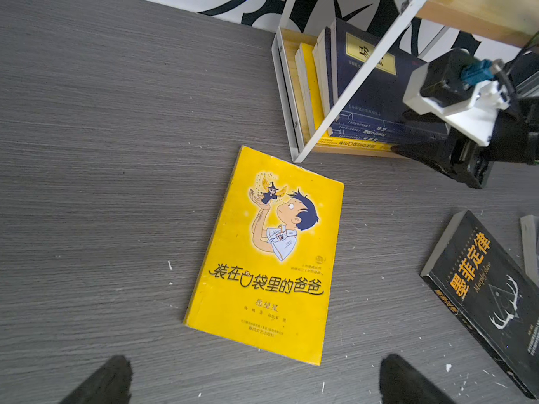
Question: Where would the navy book located at <377, 107> land, top or bottom, once the image is given a quarter-turn counterclockwise?
Answer: top

Question: Would a coin placed midway between the yellow book located at <260, 296> and the navy book located at <377, 107> be on the left of the navy book located at <377, 107> in the photo?
Answer: yes

Question: Would shifting the gripper slightly rightward, as seen by the camera, bring it nearer to the cartoon boy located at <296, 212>?
Answer: yes

Question: Would the cartoon boy survive a crop that discards everything to the right of the gripper?
Answer: no

